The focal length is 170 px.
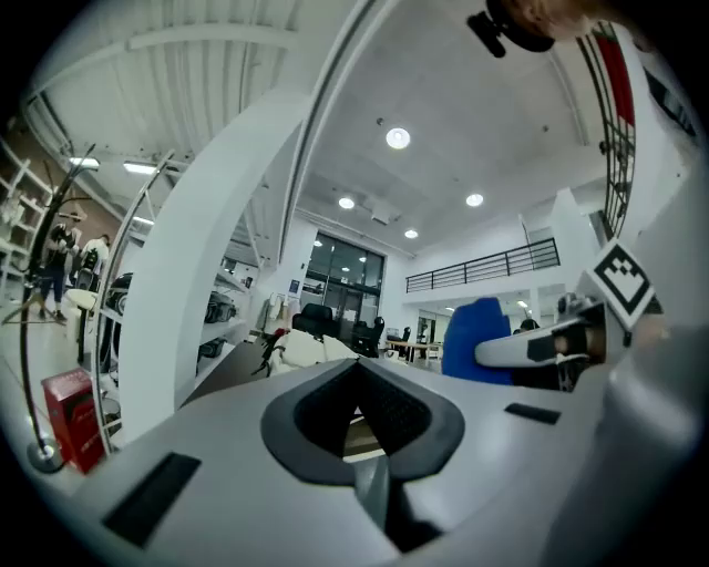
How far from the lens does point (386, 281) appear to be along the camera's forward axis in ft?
24.26

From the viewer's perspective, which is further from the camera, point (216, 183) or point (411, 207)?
point (411, 207)

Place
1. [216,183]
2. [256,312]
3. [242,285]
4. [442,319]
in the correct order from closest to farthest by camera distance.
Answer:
[216,183] → [242,285] → [256,312] → [442,319]

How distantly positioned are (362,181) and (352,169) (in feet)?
1.78

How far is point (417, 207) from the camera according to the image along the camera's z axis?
6.02 metres

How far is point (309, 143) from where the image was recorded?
1.45 m

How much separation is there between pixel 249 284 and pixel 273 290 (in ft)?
11.54

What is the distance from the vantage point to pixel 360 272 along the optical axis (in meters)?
7.28

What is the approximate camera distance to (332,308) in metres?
6.45

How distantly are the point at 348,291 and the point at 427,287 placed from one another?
332.7cm

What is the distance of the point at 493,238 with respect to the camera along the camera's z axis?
4.76m

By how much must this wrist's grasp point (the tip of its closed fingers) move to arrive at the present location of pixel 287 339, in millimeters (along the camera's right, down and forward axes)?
(-219, 141, 375)

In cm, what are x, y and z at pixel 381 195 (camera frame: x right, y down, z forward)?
(101.0, -310.5, 588.4)

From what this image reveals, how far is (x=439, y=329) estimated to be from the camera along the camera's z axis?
749.8 centimetres

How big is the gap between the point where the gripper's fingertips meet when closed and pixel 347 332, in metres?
6.68

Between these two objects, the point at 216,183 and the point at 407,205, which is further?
the point at 407,205

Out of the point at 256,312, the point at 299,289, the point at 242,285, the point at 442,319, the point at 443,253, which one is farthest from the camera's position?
the point at 442,319

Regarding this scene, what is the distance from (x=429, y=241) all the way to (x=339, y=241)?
4281 mm

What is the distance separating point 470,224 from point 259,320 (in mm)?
8672

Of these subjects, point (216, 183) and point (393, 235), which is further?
point (393, 235)

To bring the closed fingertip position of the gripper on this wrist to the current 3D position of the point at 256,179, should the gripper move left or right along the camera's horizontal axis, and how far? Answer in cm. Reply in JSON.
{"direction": "left", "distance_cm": 50.3}

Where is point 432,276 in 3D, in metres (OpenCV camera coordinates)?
(3.275, -0.055, 6.659)

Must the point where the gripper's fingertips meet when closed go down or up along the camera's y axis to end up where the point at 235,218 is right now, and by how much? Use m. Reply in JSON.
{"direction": "up", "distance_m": 0.317}

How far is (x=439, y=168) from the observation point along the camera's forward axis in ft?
14.18

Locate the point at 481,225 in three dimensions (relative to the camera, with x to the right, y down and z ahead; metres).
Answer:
(4.862, -2.013, 5.371)

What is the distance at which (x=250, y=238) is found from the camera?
1346mm

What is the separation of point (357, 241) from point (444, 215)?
149.28 inches
